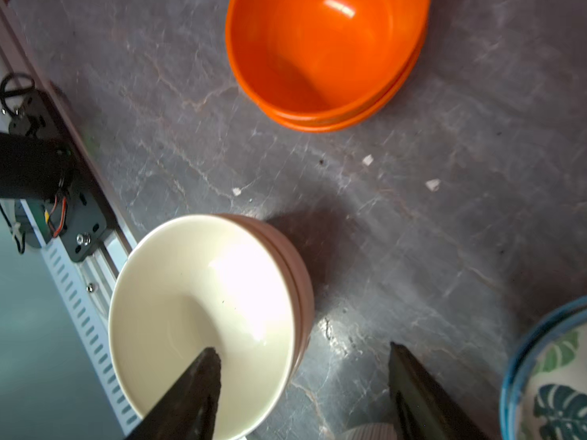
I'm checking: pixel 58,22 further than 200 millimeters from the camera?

yes

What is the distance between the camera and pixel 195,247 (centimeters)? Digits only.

17.7

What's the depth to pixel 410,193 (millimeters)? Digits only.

192

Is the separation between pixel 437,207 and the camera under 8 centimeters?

no

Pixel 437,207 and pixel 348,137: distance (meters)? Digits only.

0.081

